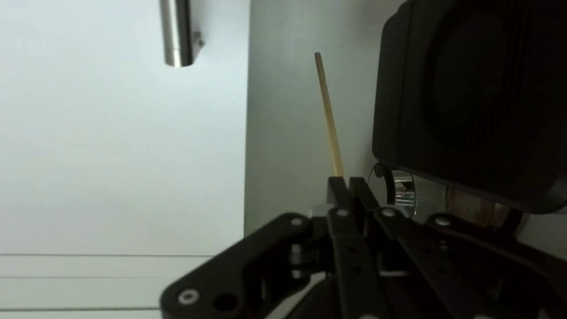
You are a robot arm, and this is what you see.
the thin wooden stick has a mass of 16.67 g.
Camera-to-spot at x=78, y=282 range in mm? Answer in a sentence. It's 313 mm away.
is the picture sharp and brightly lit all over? no, it's a bit soft and grainy, and the right side is quite dark.
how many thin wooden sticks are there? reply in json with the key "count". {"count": 1}
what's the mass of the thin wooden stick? the thin wooden stick has a mass of 16.67 g.
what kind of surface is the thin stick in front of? it's in front of a plain, smooth, pale grey surface.
